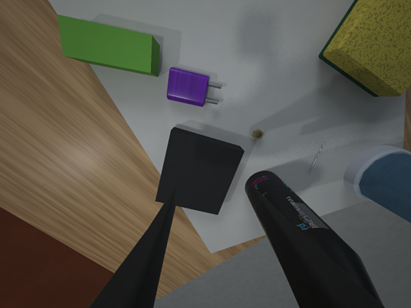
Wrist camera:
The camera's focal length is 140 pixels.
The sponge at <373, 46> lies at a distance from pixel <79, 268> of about 65.3 centimetres.
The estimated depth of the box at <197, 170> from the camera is 19.8 centimetres.
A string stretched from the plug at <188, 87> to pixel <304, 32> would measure 14.8 centimetres.
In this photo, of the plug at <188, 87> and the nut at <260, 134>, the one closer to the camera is the plug.
